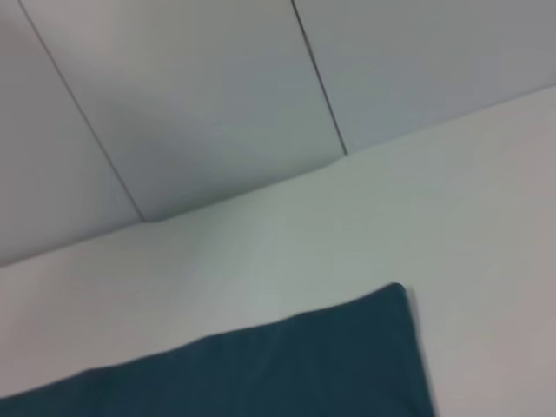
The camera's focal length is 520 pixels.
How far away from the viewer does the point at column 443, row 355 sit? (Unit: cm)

41.3 cm

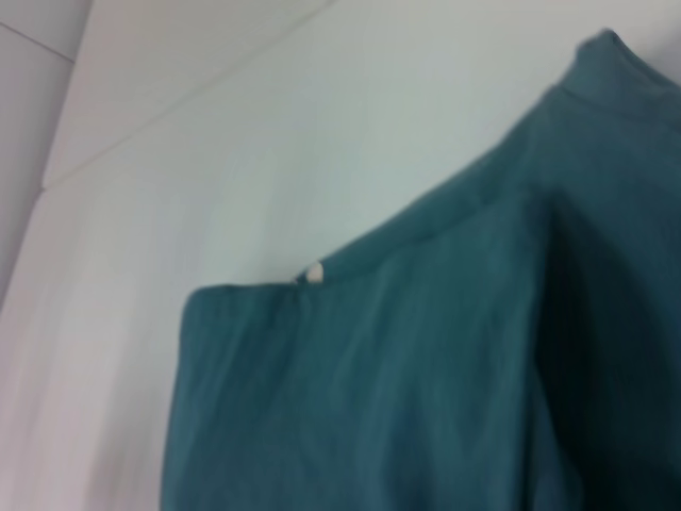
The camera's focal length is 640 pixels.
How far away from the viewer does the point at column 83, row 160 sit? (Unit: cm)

78.7 cm

